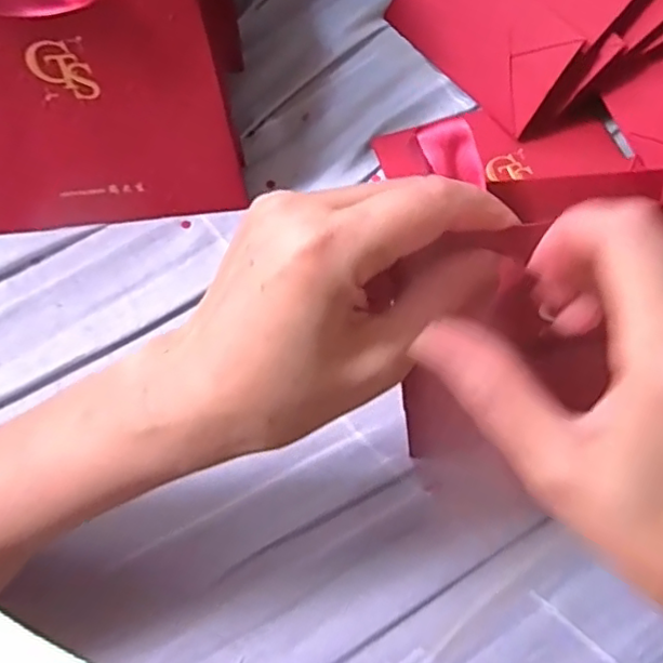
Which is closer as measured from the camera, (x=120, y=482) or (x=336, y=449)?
(x=120, y=482)

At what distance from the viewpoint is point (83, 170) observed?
0.37 meters

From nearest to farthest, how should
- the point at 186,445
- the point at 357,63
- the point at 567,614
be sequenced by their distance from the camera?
1. the point at 186,445
2. the point at 567,614
3. the point at 357,63

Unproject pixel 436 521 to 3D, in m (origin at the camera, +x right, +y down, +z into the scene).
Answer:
(0.051, 0.084, 0.310)

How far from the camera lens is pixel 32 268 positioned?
1.268 ft

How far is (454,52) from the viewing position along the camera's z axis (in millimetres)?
389

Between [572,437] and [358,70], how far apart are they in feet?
1.01

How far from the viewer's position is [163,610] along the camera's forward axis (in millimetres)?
312

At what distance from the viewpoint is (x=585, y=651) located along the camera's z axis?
28.2 centimetres

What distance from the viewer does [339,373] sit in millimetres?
203

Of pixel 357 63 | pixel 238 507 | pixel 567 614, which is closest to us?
pixel 567 614

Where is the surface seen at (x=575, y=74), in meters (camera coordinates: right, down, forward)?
(0.143, -0.150, 0.344)

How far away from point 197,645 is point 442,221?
0.21 m

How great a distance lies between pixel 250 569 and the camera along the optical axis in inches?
12.41

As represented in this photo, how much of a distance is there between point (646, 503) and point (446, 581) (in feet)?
0.49

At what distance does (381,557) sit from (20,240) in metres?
0.26

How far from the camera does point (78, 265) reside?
1.246 ft

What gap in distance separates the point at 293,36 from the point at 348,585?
1.090ft

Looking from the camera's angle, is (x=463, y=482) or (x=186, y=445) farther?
(x=463, y=482)

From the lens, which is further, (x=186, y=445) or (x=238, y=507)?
(x=238, y=507)

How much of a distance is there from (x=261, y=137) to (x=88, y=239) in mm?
110

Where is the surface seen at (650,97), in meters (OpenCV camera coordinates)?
(0.188, -0.137, 0.340)

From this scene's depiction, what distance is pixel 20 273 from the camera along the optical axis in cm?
38.6
